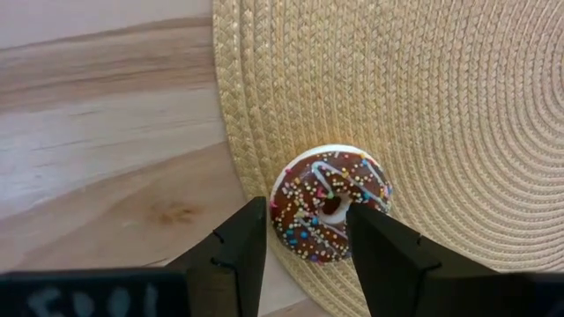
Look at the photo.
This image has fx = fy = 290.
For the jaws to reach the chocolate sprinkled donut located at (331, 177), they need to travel 0.6cm right, 1.6cm up and 0.5cm back.
